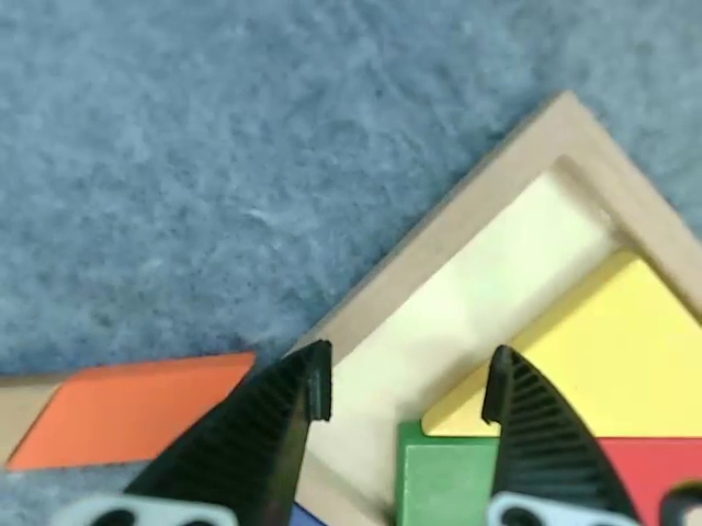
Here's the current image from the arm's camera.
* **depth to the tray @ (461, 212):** 4.3 inches
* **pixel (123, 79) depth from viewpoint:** 4.2 inches
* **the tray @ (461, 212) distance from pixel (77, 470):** 5.0 inches
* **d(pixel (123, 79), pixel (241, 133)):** 1.1 inches
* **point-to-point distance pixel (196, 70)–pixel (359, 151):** 1.5 inches
